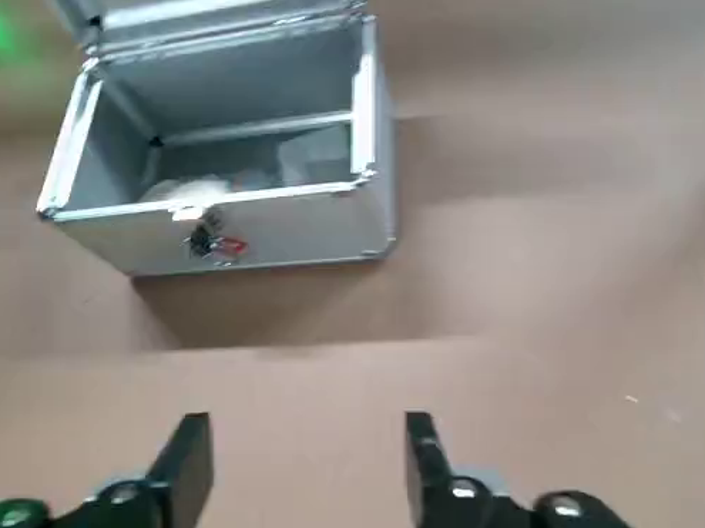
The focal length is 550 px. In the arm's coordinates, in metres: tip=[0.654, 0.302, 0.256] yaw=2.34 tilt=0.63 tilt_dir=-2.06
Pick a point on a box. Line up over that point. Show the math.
Box: at (225, 229)
Going straight down, the gripper lands at: (411, 487)
Error right in the picture ≈ -0.115 m
Error up in the picture ≈ 0.169 m
Picture right, in the arm's axes = (cos(yaw), sin(yaw)) = (cos(2.34), sin(2.34)) = (-0.696, 0.718)
Picture up, in the arm's axes = (-sin(yaw), cos(yaw)) = (-0.718, -0.696)
Move = error right * picture right + error up * picture up = -0.115 * (-0.696, 0.718) + 0.169 * (-0.718, -0.696) = (-0.041, -0.200) m
Target = tip + move = (0.654, 0.302) + (-0.041, -0.200) = (0.613, 0.102) m
Length of the move = sqrt((-0.041)^2 + (-0.200)^2) = 0.204 m
Lined up before the move (within 0.02 m)? 0.204 >= 0.02, so no
